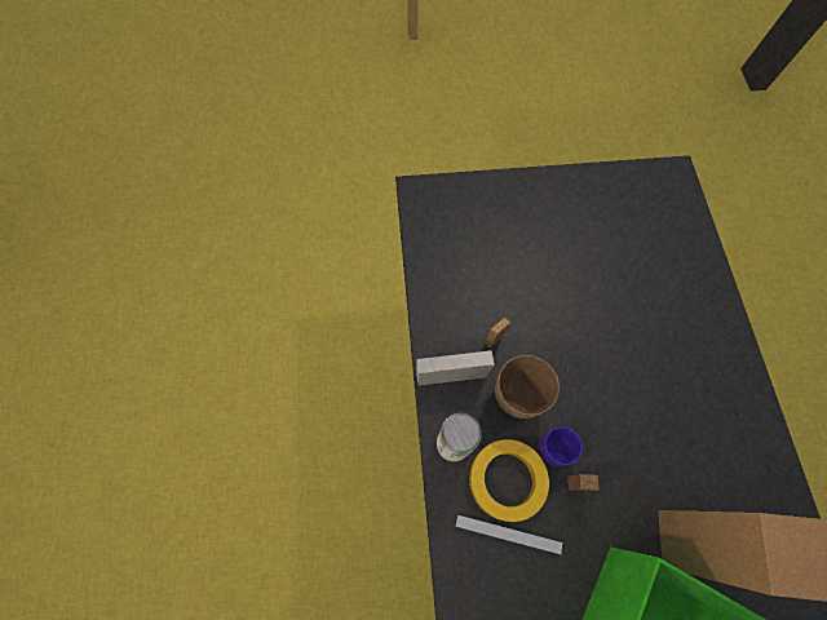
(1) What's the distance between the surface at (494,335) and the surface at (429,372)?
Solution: 12.1 cm
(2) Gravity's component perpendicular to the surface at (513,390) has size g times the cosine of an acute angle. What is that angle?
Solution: 0 deg
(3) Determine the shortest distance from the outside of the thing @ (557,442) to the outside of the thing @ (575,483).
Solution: 1.6 cm
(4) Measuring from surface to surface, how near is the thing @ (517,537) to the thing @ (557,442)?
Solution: 10.3 cm
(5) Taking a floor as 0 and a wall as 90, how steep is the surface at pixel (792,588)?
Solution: 0 deg
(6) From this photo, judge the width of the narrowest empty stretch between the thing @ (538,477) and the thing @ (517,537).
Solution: 0.9 cm
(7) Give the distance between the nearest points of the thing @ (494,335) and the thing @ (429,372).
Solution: 3.0 cm
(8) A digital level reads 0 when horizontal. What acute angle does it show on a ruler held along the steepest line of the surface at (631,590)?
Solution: 90 deg
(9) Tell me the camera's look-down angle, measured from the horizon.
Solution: 69 deg
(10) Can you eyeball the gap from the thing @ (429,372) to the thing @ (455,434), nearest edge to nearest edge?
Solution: 7.2 cm
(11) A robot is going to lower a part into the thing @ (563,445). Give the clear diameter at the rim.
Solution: 5.1 cm
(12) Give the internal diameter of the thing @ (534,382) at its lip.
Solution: 8.5 cm
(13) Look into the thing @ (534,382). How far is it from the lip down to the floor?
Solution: 8.5 cm
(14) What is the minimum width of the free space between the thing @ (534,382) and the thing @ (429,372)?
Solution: 1.3 cm
